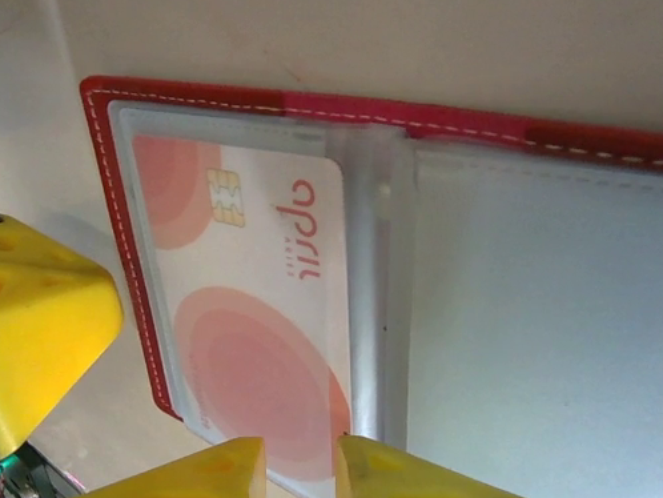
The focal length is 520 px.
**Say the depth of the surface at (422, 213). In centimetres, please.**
Roughly 7.9 centimetres.

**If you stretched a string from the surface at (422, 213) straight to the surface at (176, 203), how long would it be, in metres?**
approx 0.057 metres

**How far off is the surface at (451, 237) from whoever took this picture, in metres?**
Looks like 0.078 metres.

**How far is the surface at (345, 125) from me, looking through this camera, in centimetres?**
It's 8.5 centimetres away.

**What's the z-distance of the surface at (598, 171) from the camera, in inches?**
That's 2.6 inches.

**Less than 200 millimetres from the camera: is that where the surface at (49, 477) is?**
no

